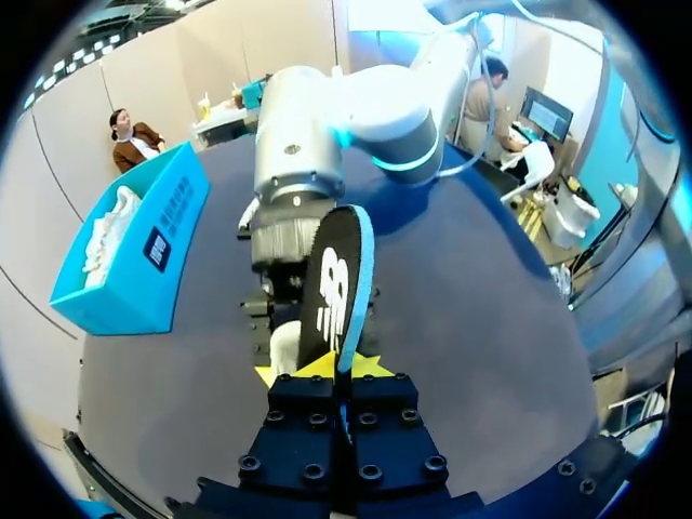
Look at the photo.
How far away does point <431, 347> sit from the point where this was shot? That's 246mm.
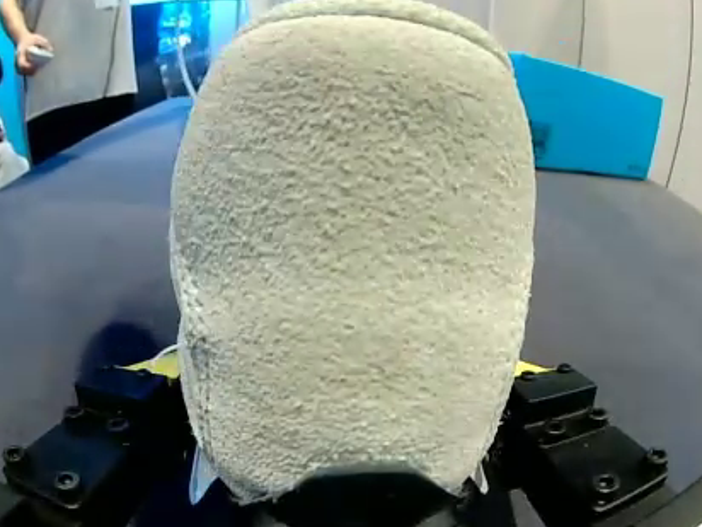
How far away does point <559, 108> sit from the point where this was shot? That's 364mm.
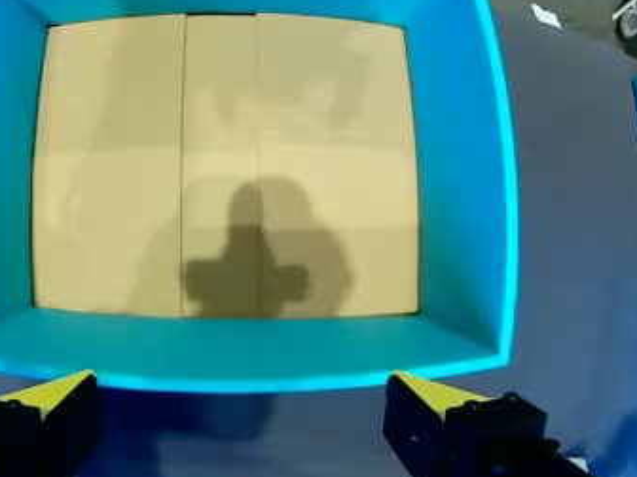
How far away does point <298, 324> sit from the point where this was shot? That's 326mm.
